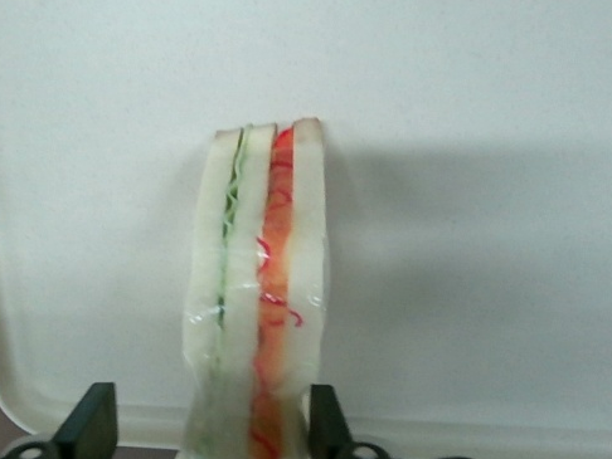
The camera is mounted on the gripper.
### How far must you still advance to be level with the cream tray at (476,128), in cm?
The cream tray at (476,128) is 5.8 centimeters ahead.

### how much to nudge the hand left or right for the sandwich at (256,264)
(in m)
Just about 0.014 meters to the right.

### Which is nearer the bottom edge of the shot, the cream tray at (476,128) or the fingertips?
The fingertips are closer to the bottom edge than the cream tray at (476,128).

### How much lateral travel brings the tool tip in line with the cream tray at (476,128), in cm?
Something like 10.8 centimeters to the right.

